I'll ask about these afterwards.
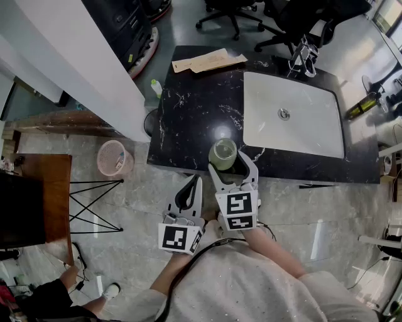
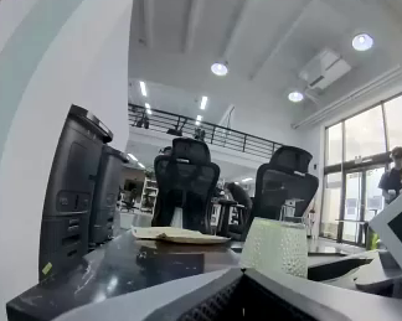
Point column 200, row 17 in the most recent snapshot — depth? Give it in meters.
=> About 5.00 metres
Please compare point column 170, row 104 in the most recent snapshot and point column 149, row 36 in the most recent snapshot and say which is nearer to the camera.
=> Point column 149, row 36 in the most recent snapshot
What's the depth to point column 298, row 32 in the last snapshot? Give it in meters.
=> About 4.48 metres
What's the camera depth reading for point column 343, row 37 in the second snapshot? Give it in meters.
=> About 3.95 metres
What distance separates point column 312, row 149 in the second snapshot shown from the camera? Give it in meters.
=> About 6.72 metres
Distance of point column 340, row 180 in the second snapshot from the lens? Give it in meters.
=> About 5.45 metres
